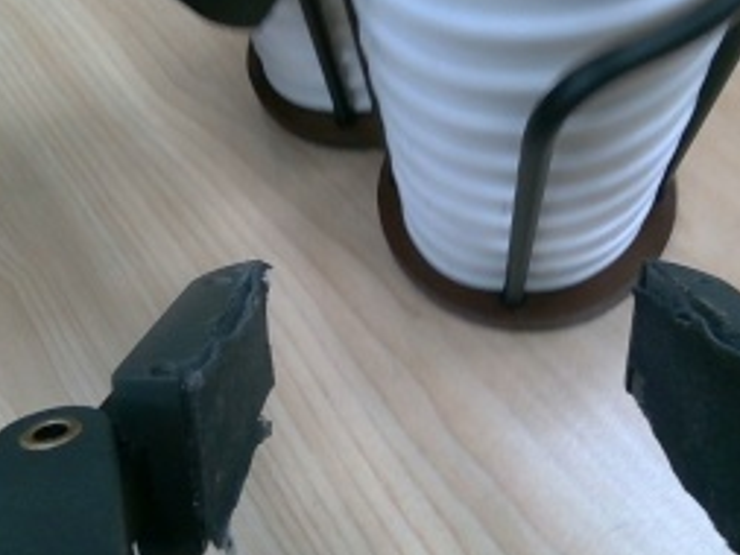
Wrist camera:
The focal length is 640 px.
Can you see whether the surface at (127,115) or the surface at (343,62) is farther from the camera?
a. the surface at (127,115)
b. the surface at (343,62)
a. the surface at (127,115)

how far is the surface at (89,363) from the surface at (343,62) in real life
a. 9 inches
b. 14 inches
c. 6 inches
c. 6 inches

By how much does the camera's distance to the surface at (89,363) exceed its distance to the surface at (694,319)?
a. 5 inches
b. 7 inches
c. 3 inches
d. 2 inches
b. 7 inches

